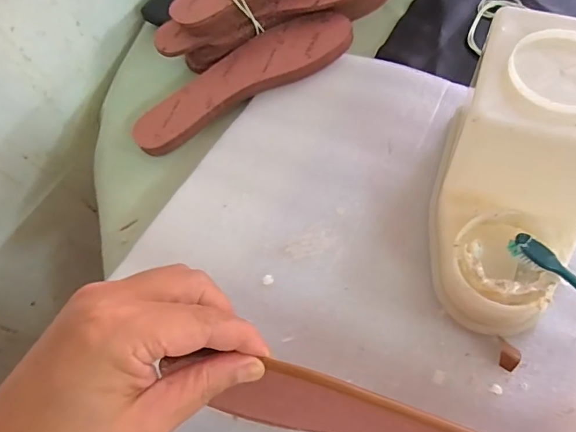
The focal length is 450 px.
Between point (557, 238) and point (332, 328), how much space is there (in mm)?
165

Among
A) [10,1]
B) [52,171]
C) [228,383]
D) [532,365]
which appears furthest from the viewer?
[52,171]

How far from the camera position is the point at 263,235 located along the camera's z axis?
1.181 feet

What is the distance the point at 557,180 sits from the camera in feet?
0.87

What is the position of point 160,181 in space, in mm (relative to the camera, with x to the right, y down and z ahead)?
(-115, -31, 431)

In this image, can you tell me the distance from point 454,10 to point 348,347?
38.0cm

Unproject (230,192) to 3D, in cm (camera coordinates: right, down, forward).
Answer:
(-4.7, -1.9, 38.7)

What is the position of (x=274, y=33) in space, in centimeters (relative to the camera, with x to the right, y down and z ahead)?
(-1.2, -18.6, 47.2)

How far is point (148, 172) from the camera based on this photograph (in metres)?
0.44

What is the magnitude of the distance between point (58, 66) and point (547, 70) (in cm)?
45.9

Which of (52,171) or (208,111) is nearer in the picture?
(208,111)

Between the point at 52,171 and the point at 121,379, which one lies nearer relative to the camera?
the point at 121,379

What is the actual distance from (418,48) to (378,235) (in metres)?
0.23

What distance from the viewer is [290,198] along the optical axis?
374mm

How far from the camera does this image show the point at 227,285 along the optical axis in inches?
13.49

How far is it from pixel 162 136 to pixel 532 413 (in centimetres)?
37.3

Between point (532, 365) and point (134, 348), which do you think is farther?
point (532, 365)

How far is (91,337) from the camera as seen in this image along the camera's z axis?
0.646 feet

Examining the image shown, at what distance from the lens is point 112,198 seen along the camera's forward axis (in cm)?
42.8

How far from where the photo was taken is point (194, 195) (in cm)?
39.0

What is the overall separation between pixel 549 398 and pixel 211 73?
1.315 feet

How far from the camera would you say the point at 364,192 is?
36.6 centimetres

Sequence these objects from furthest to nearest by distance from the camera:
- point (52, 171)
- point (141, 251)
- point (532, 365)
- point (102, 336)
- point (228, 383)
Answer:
point (52, 171), point (141, 251), point (532, 365), point (228, 383), point (102, 336)
